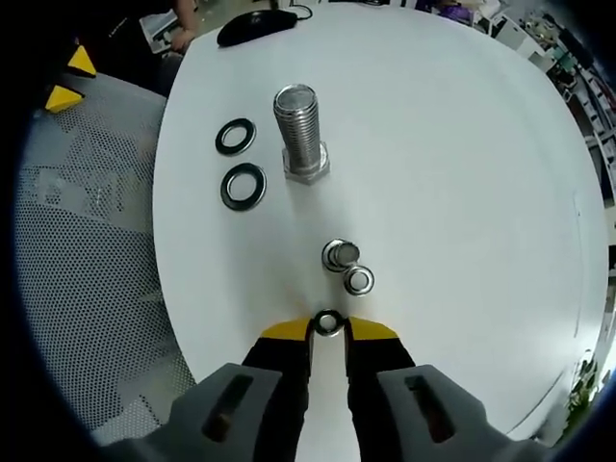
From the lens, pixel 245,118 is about 141 mm away.
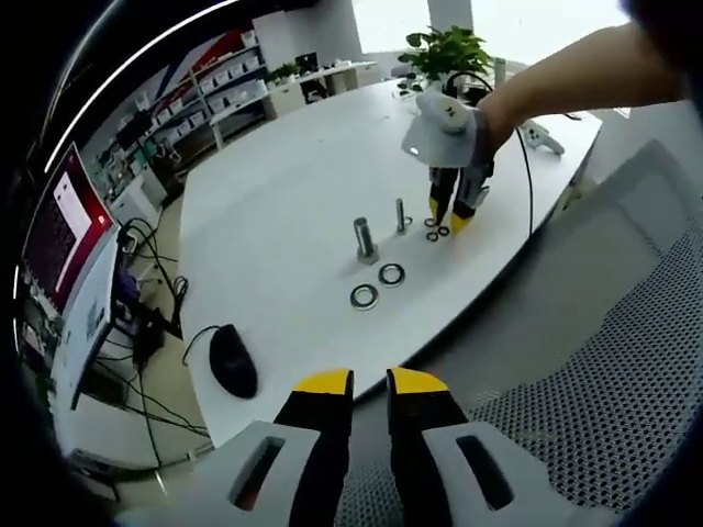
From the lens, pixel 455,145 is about 184 mm away.
